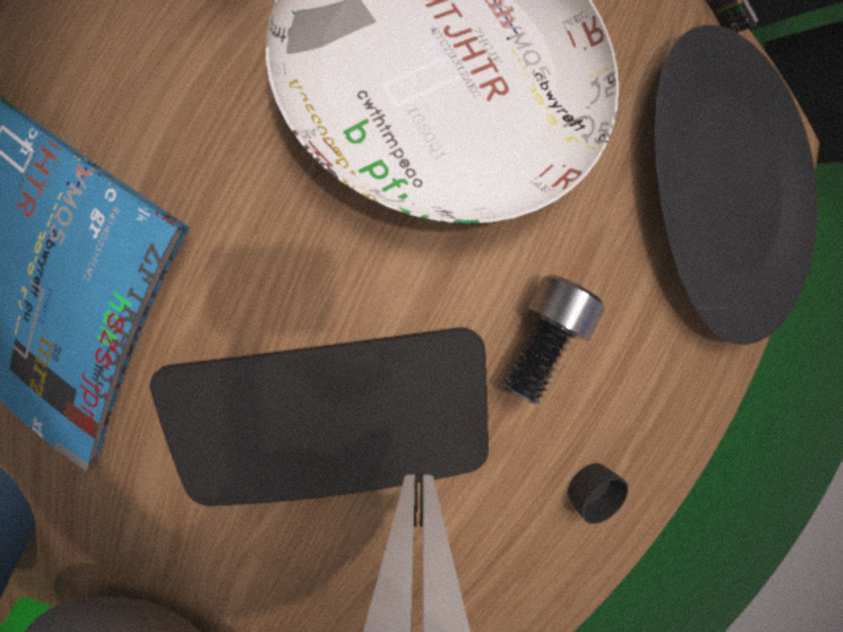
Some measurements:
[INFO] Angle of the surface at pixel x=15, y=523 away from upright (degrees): 7°
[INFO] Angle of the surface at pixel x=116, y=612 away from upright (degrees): 29°
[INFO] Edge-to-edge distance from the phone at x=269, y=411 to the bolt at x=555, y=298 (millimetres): 7 mm
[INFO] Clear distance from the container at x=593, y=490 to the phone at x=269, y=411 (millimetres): 64 mm
